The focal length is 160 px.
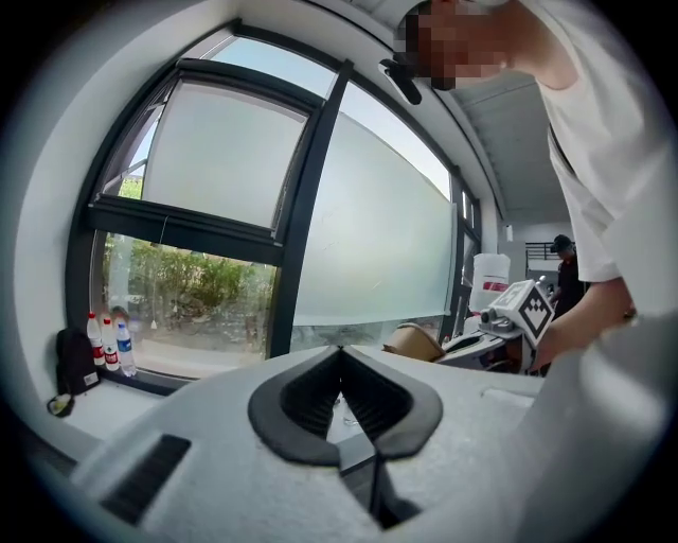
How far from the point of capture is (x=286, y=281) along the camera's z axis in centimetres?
57.5

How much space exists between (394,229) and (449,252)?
96.1 centimetres

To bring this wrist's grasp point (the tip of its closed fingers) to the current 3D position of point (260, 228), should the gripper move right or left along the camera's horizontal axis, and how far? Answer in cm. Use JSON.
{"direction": "left", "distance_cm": 30.2}

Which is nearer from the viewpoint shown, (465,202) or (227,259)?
(227,259)

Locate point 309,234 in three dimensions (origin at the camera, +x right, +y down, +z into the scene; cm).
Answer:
(-14.2, -15.8, 73.5)

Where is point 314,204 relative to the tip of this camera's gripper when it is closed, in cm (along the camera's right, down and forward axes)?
(-11.4, -31.5, 51.0)

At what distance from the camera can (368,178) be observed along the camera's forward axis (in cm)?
91.0

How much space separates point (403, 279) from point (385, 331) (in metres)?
0.387

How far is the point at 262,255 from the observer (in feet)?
1.830

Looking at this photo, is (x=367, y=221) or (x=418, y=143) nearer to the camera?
(x=367, y=221)

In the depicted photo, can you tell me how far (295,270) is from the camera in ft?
1.941

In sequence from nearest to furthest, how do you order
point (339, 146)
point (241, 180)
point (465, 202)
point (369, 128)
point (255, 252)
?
1. point (255, 252)
2. point (241, 180)
3. point (339, 146)
4. point (369, 128)
5. point (465, 202)

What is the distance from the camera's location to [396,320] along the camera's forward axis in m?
1.093

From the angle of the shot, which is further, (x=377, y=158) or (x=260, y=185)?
(x=377, y=158)

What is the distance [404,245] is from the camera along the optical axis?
3.600 feet

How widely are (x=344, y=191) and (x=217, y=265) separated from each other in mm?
715

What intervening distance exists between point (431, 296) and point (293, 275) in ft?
4.203

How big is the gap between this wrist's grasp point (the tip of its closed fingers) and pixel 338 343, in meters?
0.815

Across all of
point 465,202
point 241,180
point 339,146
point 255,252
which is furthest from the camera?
point 465,202

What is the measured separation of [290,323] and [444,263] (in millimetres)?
1555

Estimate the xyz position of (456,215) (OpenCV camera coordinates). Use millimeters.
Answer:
(1328, -605, 1556)

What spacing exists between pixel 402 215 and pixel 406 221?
5.9 centimetres

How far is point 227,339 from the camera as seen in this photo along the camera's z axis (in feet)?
1.855

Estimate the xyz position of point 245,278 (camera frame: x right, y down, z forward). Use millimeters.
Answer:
(-391, 41, 604)

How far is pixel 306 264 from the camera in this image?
731 millimetres

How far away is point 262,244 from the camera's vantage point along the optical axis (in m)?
0.553

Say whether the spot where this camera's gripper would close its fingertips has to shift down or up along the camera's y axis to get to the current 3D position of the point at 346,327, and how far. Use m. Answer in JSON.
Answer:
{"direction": "down", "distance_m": 0.276}
